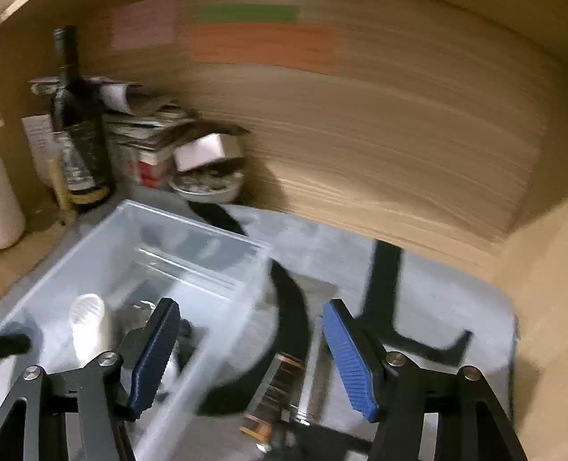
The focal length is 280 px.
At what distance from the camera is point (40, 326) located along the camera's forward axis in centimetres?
16.0

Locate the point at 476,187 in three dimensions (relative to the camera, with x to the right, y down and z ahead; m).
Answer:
(0.275, -0.061, 0.318)

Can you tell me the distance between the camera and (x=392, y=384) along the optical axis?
0.221 ft

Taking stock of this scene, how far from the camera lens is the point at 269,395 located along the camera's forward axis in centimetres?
19.3

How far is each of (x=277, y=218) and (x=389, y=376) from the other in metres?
0.317

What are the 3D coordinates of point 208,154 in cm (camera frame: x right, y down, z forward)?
(-9.7, -10.1, 34.7)

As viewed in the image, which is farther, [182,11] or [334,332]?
[182,11]

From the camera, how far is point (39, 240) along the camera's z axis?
1.000ft

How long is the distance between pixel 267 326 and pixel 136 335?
188 millimetres

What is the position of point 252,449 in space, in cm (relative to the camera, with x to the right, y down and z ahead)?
(-1.8, 16.7, 16.1)

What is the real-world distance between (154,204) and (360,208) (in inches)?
11.73

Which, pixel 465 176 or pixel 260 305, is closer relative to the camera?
pixel 260 305

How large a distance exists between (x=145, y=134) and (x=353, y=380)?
13.64 inches

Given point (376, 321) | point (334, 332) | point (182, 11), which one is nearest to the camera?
point (334, 332)

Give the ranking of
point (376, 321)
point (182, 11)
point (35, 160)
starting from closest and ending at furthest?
1. point (376, 321)
2. point (182, 11)
3. point (35, 160)

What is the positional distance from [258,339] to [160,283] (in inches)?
4.88

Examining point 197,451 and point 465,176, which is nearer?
point 197,451

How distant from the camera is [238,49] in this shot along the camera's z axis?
0.320 metres

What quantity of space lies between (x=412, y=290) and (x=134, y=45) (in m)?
0.564

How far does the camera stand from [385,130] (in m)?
0.329

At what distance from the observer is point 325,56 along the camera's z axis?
297 mm

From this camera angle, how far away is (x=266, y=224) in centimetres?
36.9

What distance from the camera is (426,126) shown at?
0.305 metres
